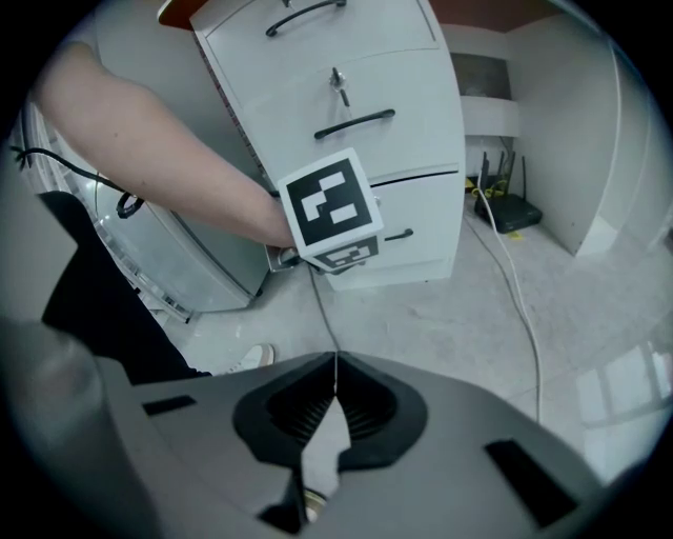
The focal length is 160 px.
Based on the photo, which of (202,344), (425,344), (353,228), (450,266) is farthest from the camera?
(202,344)

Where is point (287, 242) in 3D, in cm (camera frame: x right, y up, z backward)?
(-6.0, 3.4, -18.5)

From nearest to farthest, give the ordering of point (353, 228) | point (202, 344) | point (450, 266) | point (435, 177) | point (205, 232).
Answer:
point (353, 228) < point (435, 177) < point (450, 266) < point (205, 232) < point (202, 344)

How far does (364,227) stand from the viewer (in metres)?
0.100

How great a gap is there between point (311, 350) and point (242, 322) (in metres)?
0.321

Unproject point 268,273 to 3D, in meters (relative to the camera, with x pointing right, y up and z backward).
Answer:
(-0.305, -0.011, -0.669)

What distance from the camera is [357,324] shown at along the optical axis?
0.373 m

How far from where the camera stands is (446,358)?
9.88 inches

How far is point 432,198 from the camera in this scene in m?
0.231

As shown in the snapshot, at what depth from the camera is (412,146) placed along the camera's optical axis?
0.184 m

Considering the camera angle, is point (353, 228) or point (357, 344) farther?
point (357, 344)

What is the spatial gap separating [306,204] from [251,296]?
53.1 cm

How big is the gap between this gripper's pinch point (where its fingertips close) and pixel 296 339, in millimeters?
337

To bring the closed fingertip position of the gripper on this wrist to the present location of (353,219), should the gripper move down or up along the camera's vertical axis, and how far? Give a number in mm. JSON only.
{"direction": "up", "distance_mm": 86}

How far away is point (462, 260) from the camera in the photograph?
38.4 cm

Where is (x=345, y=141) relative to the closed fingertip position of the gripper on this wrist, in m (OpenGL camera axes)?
(0.018, 0.241, -0.088)

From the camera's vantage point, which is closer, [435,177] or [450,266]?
[435,177]

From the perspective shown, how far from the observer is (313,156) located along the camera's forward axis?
0.215 metres

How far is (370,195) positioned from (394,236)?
0.205 m

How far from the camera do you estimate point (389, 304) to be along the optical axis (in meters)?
0.379

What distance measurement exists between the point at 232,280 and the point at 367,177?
483mm

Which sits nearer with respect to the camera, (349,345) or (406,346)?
(406,346)

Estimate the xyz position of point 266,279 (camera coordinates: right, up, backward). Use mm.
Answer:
(-303, -37, -645)

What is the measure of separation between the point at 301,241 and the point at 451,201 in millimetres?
270

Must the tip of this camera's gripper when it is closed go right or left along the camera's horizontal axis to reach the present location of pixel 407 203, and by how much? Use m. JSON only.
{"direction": "right", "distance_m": 0.126}

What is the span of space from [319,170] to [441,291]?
38.9cm

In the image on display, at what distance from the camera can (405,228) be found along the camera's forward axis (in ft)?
0.917
